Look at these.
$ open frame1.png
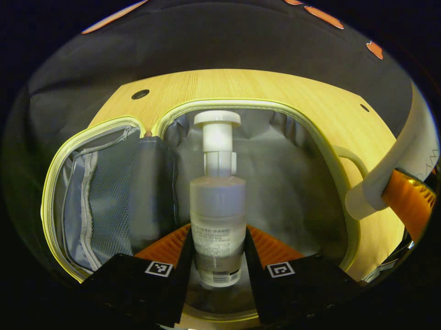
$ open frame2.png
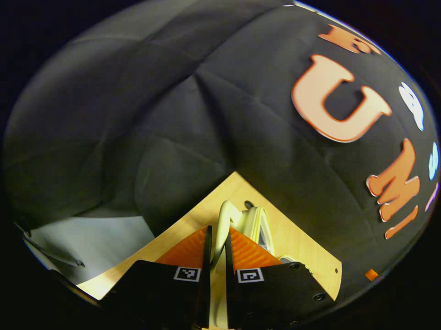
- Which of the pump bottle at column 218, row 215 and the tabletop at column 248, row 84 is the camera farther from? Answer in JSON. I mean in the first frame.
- {"result": "tabletop"}
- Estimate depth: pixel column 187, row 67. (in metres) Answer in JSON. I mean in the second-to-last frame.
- {"result_m": 0.388}
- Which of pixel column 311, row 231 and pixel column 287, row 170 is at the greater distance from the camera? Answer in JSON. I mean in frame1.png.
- {"result": "pixel column 287, row 170"}
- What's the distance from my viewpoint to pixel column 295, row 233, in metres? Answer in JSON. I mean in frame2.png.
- {"result_m": 0.572}
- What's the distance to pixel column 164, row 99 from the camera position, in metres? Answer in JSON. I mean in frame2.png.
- {"result_m": 0.509}
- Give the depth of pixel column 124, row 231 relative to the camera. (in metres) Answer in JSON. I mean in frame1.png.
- {"result_m": 0.128}
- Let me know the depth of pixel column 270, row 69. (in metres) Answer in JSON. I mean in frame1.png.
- {"result_m": 0.405}
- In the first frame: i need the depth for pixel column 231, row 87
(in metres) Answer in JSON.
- {"result_m": 0.358}
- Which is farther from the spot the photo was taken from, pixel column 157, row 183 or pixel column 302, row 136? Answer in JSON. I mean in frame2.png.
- {"result": "pixel column 157, row 183"}
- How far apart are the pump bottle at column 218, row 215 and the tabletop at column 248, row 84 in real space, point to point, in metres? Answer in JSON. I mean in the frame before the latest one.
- {"result_m": 0.421}
